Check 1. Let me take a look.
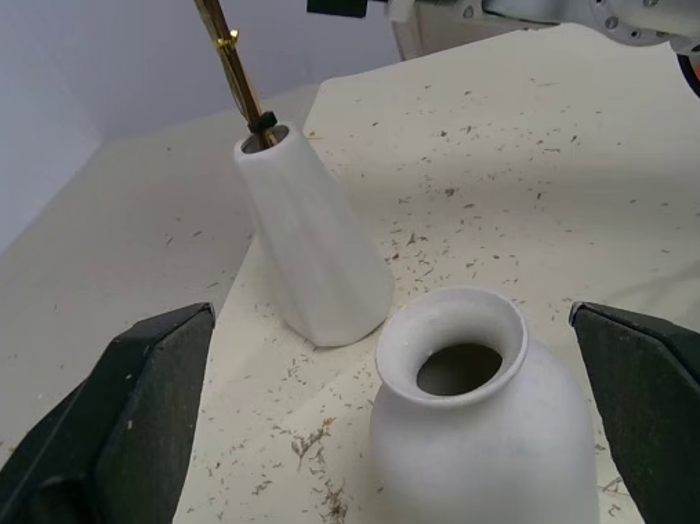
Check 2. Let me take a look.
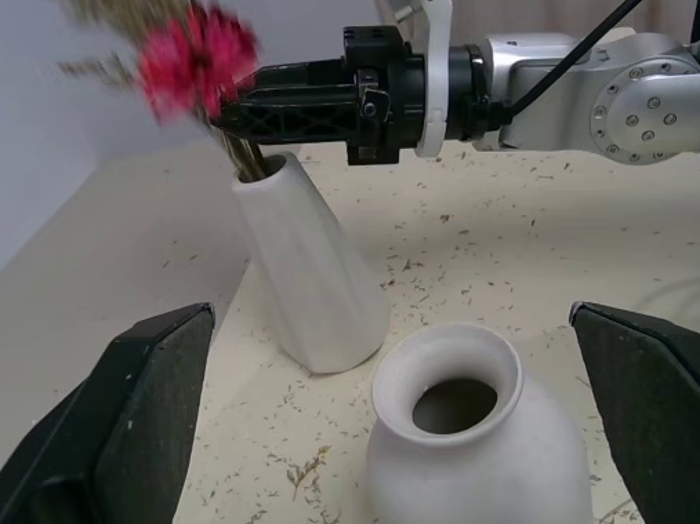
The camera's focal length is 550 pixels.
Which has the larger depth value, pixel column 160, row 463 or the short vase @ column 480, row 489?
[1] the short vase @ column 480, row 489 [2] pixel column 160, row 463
1

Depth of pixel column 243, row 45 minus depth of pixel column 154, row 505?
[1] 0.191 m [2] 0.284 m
1

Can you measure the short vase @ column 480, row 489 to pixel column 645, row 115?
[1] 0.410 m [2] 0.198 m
2

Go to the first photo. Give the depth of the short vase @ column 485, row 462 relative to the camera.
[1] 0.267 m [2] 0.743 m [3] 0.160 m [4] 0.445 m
3

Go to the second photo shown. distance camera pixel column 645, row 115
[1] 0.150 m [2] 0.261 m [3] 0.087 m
2

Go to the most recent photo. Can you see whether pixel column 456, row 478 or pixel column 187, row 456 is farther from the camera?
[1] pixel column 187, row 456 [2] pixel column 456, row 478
2

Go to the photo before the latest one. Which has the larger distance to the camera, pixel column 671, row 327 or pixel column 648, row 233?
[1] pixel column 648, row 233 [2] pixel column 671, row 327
1

